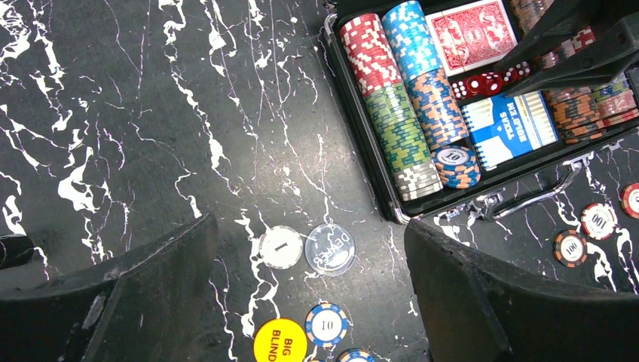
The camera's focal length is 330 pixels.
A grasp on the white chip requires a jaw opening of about 4.0 cm.
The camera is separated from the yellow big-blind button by 29.8 cm.
